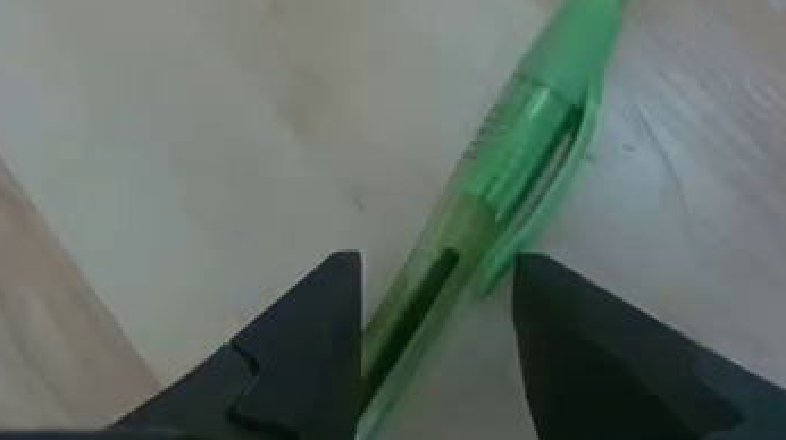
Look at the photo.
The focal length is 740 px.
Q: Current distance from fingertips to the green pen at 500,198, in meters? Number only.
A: 0.015
